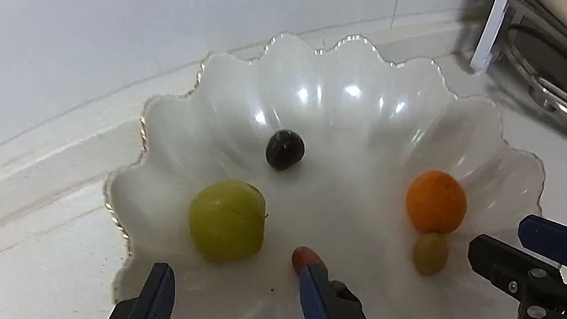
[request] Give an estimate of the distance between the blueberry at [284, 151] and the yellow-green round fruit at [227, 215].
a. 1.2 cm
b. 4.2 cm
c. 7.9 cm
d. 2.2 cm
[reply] c
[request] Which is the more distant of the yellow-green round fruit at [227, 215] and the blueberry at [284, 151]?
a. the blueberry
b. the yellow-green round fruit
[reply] a
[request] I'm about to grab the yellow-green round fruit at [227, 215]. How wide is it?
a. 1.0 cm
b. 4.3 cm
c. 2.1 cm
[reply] b
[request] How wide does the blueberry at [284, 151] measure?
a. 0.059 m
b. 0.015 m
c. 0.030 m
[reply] c
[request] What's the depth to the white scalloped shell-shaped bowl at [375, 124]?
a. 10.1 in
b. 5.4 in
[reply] a
